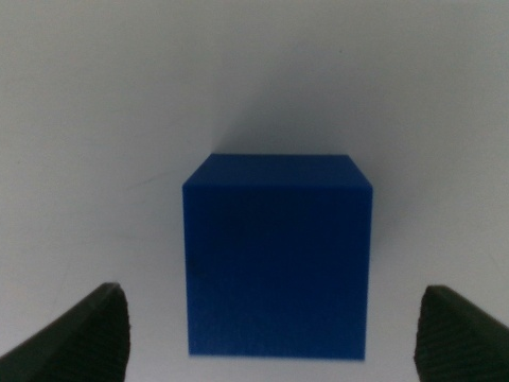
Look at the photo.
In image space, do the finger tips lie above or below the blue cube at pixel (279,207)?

In the image, the finger tips are below the blue cube at pixel (279,207).

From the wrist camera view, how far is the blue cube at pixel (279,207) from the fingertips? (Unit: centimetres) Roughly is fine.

My estimate: 3 cm.

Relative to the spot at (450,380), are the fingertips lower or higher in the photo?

In the photo, the fingertips appear higher than the spot at (450,380).

